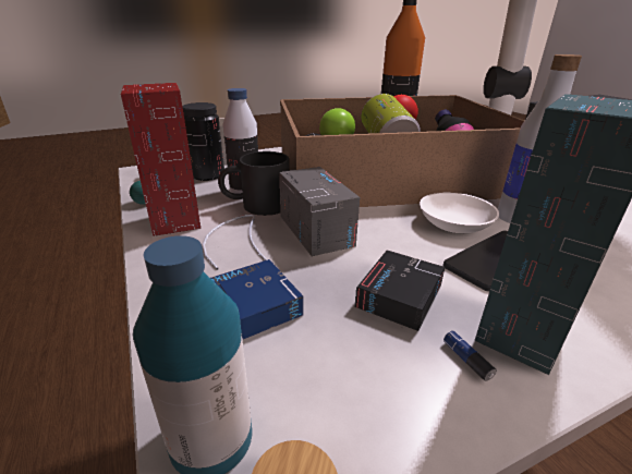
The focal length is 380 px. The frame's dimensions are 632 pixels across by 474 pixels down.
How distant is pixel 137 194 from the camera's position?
60.6 centimetres

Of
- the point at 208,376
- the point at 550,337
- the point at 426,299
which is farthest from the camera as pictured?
the point at 426,299

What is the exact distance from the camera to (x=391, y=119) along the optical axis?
0.620 metres

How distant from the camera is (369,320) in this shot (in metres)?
0.398

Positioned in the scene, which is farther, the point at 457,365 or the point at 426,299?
the point at 426,299

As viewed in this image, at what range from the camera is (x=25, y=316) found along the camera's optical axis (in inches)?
63.91

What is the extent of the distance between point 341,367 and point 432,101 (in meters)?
0.711

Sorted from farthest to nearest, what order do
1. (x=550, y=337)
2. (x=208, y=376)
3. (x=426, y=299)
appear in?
(x=426, y=299), (x=550, y=337), (x=208, y=376)

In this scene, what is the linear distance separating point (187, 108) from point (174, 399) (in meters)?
0.566

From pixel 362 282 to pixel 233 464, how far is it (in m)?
0.210

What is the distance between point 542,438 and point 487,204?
0.366m

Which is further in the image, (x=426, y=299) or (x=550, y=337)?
(x=426, y=299)

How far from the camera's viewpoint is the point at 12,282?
1.827 meters

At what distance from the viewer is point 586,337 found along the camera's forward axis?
38.4 cm

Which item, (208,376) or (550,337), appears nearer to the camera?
(208,376)

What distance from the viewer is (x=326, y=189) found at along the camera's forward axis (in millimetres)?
507

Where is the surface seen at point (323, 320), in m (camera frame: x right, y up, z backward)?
(0.007, -0.087, -0.396)

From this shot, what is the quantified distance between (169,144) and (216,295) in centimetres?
34.1

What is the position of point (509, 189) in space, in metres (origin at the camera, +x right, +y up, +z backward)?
(0.288, 0.071, -0.577)

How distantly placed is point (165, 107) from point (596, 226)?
457mm

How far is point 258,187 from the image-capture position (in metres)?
0.579

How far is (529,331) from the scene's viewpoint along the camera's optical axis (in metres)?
0.337

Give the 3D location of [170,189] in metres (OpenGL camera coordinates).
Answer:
(-0.201, 0.066, -0.516)
